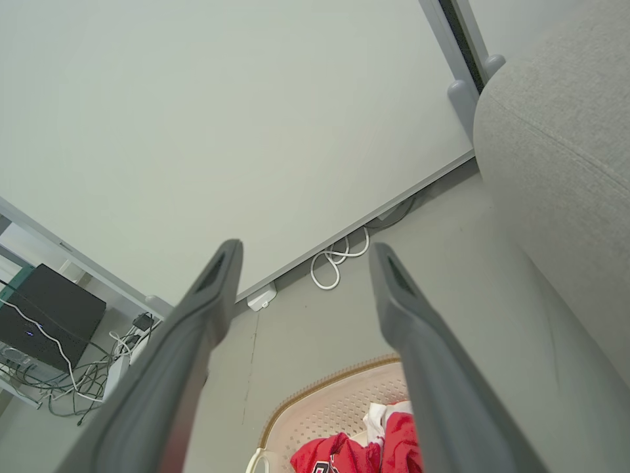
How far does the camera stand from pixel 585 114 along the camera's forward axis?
0.249 metres

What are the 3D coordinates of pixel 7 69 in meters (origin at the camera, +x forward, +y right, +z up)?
(0.559, -0.579, 0.315)

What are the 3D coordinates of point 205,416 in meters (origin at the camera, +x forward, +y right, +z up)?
(0.808, -0.281, -0.462)

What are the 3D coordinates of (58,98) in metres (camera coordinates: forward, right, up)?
(0.597, -0.503, 0.270)

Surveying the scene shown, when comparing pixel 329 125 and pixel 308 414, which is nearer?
pixel 308 414

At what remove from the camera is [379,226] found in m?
0.877

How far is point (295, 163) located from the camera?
717 mm

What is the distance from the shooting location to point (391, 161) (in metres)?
0.732

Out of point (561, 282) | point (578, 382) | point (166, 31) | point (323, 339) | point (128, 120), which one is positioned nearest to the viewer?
point (561, 282)

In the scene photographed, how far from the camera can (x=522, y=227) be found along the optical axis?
1.249 ft

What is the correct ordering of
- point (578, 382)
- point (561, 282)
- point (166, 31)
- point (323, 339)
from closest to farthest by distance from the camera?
point (561, 282), point (578, 382), point (166, 31), point (323, 339)

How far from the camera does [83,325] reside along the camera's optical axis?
1.839 meters

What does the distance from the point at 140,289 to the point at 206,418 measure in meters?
0.399

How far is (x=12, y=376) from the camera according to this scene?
5.191 feet

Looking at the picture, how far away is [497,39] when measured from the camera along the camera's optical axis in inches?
23.68

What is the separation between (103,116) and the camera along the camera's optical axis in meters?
0.624

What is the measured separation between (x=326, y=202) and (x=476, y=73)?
415mm

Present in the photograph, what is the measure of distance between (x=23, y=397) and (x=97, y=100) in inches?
75.03

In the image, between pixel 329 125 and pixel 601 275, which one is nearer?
pixel 601 275

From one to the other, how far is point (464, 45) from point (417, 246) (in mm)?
421

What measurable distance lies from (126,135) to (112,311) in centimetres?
167.5

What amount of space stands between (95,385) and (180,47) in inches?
57.70

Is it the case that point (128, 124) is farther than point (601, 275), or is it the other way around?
point (128, 124)
